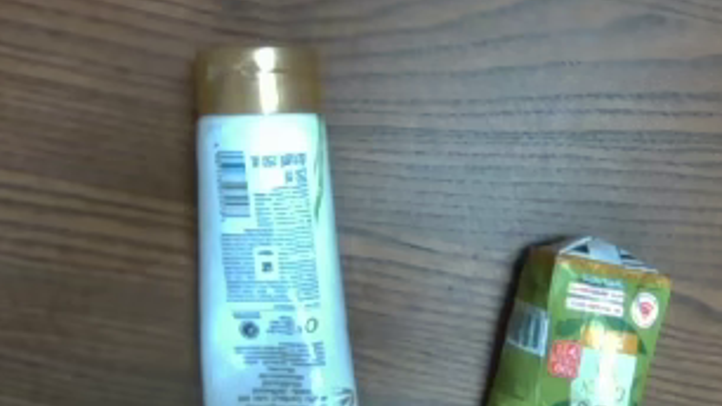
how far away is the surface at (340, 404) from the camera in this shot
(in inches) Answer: Depth: 12.5 inches.
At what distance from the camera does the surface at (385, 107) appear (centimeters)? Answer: Roughly 34.3 centimeters from the viewpoint.
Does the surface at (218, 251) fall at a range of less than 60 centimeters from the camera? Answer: yes
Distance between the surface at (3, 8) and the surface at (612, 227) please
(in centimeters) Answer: My estimate is 27.5 centimeters.
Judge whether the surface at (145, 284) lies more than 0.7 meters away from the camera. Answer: no
